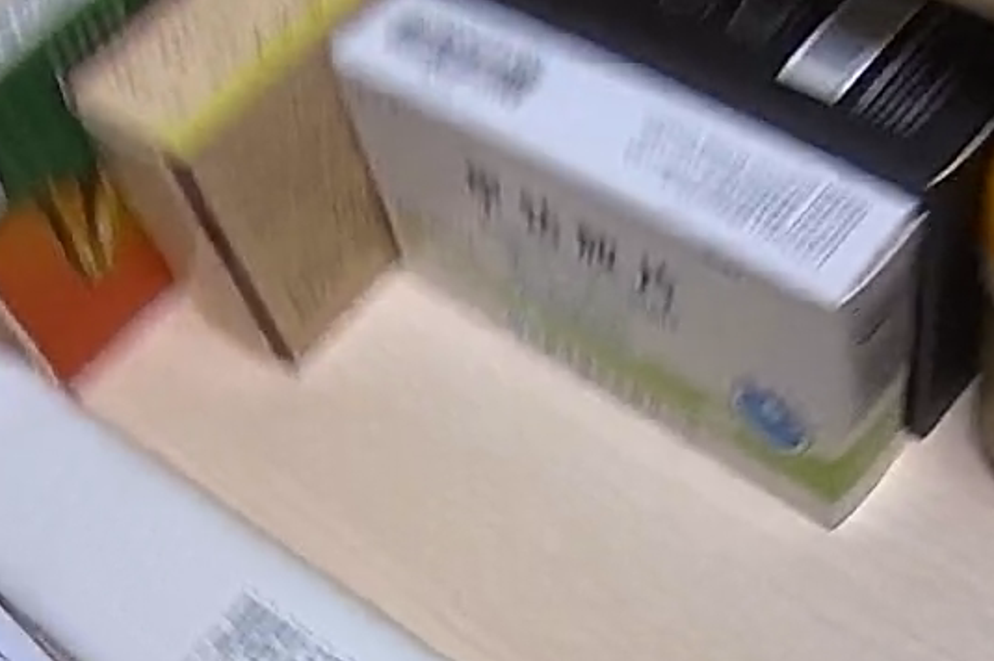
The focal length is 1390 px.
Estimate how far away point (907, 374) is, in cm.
24.7
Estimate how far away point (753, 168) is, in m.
0.23
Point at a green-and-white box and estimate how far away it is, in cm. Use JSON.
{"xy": [662, 240], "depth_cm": 23.5}
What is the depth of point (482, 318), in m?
0.31
